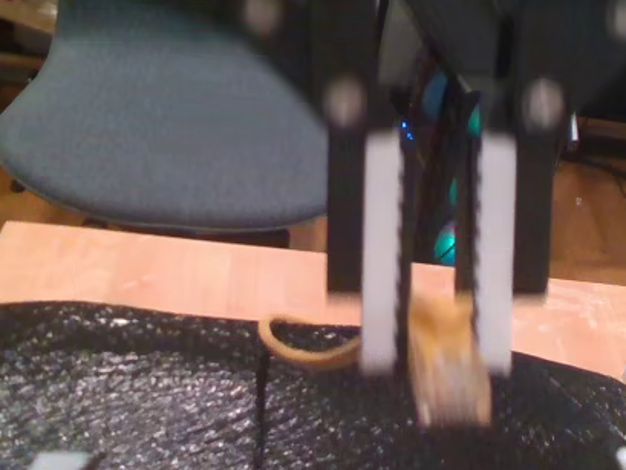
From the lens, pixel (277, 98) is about 4.9 ft away.
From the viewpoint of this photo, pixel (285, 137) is 4.6 ft away.
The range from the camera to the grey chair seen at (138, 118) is 4.5 ft.
